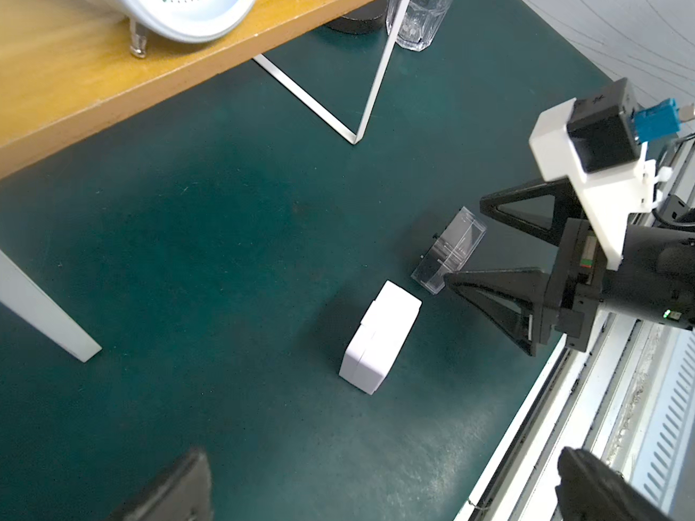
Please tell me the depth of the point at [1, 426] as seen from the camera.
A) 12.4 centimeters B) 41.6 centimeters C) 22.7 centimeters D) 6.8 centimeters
C
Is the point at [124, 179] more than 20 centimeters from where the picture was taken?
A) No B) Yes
B
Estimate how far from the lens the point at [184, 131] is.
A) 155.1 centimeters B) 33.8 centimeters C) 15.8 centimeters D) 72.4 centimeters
B
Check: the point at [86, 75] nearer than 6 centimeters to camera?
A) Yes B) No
B
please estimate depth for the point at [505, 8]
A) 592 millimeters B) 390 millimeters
A
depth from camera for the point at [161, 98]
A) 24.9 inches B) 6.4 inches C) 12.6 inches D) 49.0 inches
B
